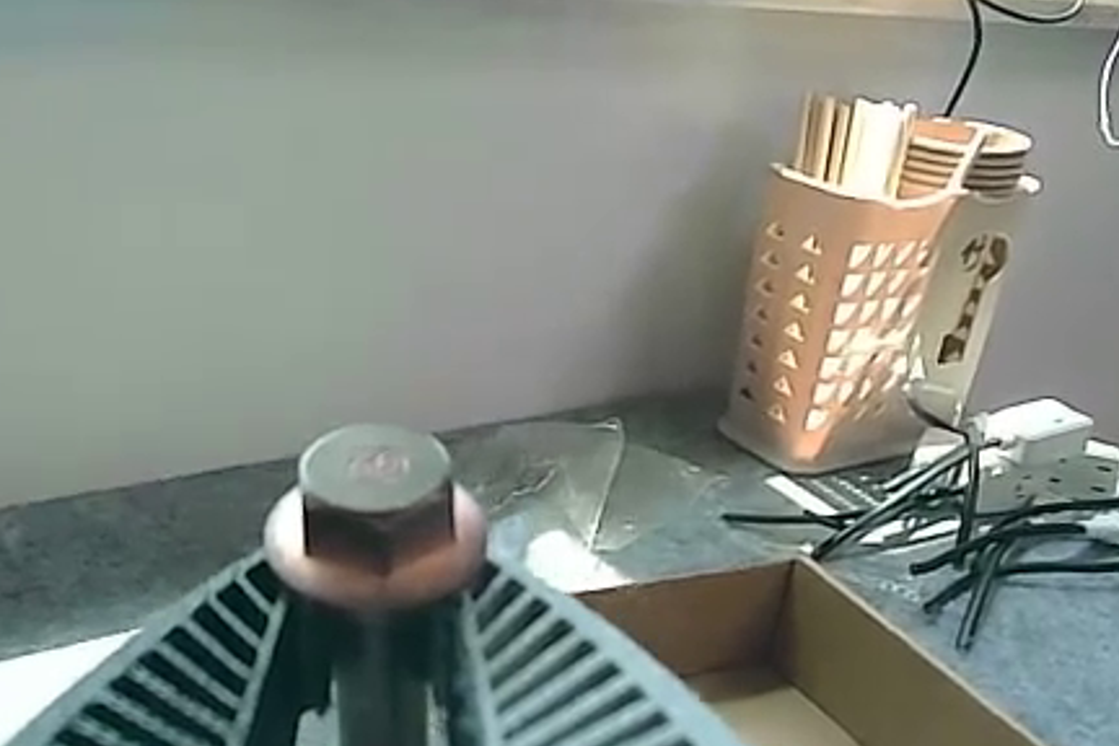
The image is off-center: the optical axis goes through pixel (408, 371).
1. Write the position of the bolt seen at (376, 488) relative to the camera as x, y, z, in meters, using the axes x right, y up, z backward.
(-0.003, -0.013, -0.124)
